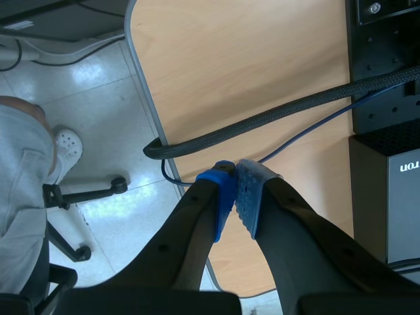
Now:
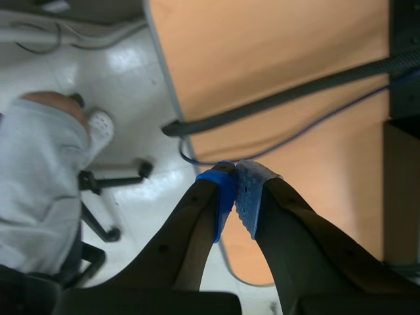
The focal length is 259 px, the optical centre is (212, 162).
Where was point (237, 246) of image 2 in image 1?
[222, 261]
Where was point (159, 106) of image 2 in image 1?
[129, 122]
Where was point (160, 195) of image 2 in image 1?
[134, 211]
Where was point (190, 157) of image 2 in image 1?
[173, 177]
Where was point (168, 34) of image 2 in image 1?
[149, 61]
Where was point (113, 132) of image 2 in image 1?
[81, 150]
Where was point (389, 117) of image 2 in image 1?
[353, 133]
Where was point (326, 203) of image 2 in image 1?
hidden
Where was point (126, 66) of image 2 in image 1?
[93, 82]
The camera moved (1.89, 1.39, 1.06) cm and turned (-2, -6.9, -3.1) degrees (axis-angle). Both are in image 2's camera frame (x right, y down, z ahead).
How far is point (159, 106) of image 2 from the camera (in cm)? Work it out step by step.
Same point in image 1: (129, 122)
Lens distortion: small
With the camera's turn undone = (129, 122) rotated by (2, 6.9, 3.1) degrees = (164, 111)
Disparity in x = 164 − 159 = 5 px, too small to triangulate
Depth ≈ 103.0 cm
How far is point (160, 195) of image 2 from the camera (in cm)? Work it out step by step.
Same point in image 1: (134, 211)
Lens distortion: small
With the camera's turn undone = (134, 211) rotated by (2, 6.9, 3.1) degrees = (165, 197)
Disparity in x = 165 − 160 = 5 px, too small to triangulate
Depth ≈ 120.6 cm
